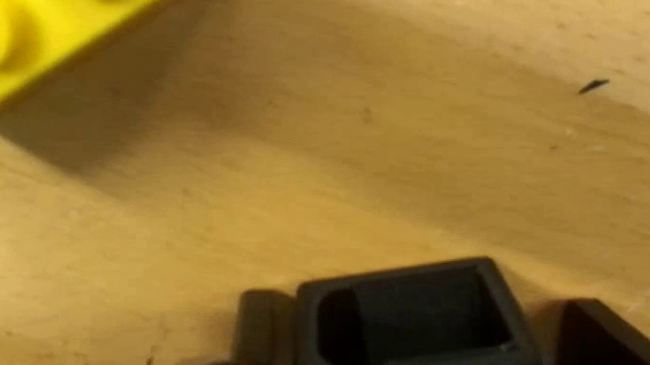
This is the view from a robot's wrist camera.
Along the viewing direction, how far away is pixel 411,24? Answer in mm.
~140 mm
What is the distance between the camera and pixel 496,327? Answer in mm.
~139 mm
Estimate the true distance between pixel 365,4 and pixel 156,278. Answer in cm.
~7.6 cm
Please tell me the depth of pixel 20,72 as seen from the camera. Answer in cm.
~8.5 cm
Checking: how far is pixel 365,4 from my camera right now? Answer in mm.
~139 mm
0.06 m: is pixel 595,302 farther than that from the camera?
Yep
